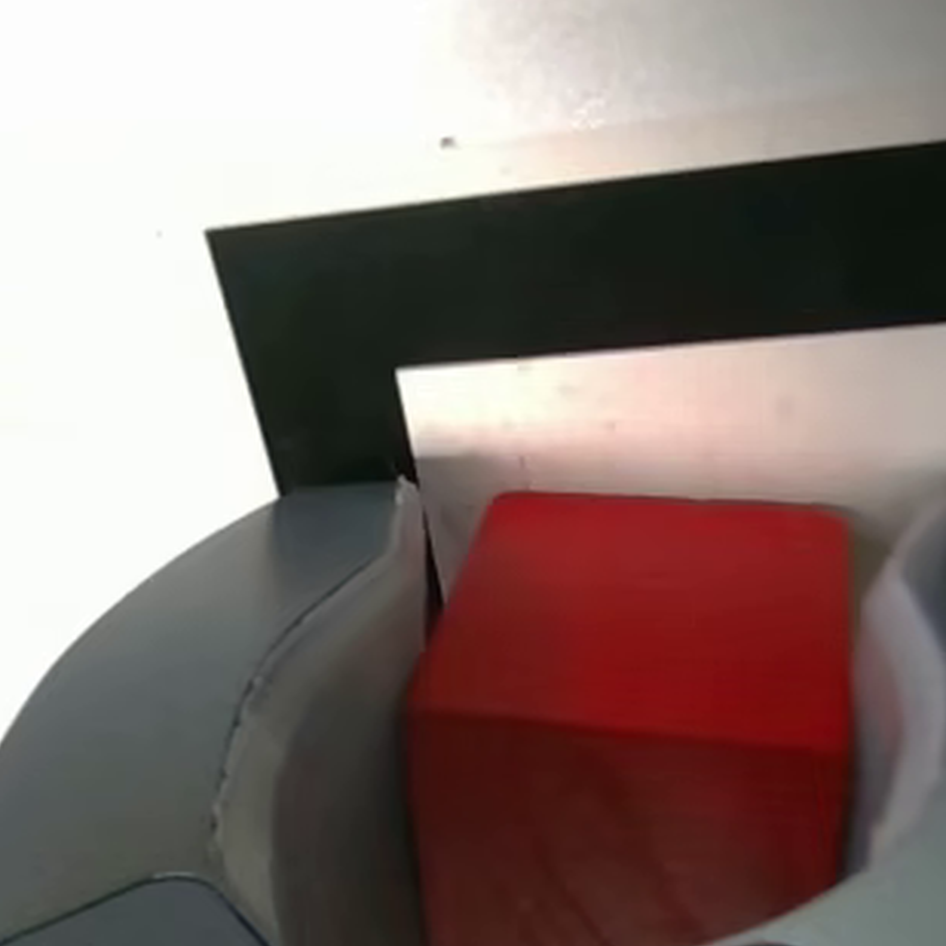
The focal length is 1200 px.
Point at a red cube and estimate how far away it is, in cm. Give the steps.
Position in the image: (626, 702)
Edges: (408, 730), (849, 730)
Span in the image = 849 − 408 = 441 px
Physical span ≈ 3.9 cm
Depth = focal length × physical span / span in the image = 1200 × 3.9 / 441 = 10.6 cm
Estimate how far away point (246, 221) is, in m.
0.13
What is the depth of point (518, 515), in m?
0.13
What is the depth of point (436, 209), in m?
0.12
